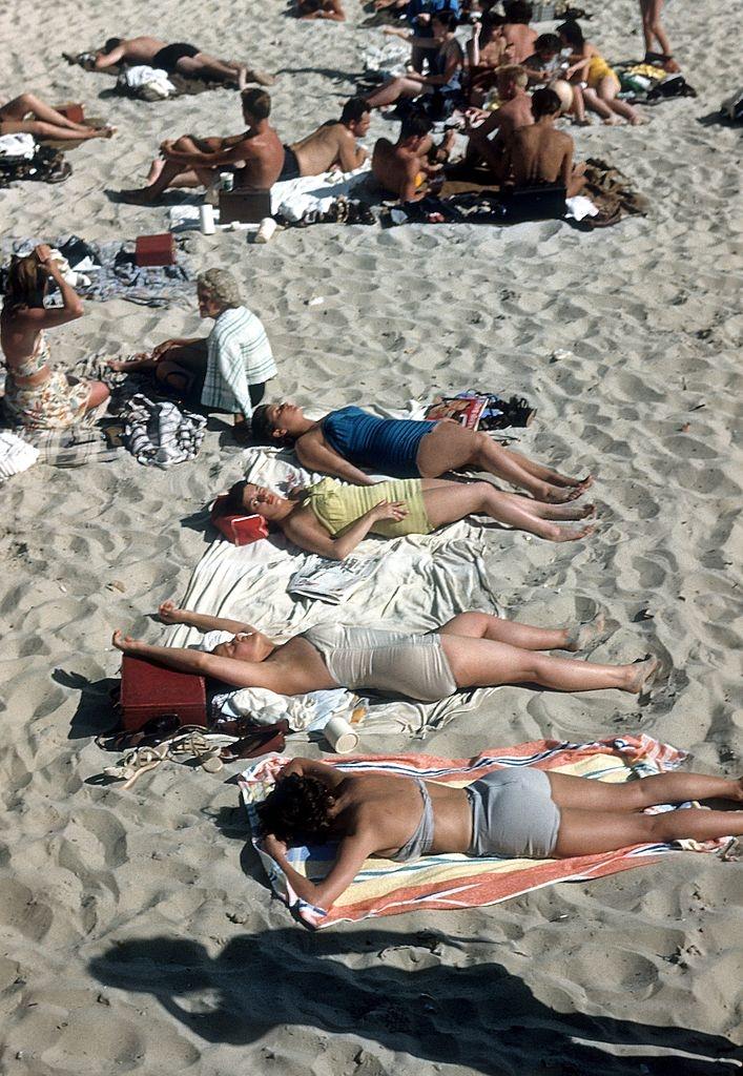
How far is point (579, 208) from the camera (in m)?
8.969
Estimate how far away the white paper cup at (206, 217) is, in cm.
908.6
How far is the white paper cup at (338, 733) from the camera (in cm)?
484.0
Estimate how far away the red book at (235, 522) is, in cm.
609.0
